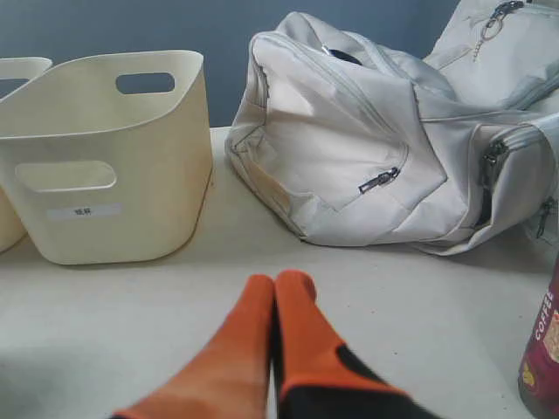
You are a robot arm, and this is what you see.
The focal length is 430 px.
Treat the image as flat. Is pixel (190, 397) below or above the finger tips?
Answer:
below
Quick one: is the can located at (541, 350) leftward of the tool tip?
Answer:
no
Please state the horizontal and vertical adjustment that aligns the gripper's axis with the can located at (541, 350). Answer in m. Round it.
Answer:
right by 0.15 / down by 0.10
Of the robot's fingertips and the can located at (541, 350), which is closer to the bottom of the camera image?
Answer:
the can located at (541, 350)
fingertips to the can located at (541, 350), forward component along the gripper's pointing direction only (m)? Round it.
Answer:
0.09
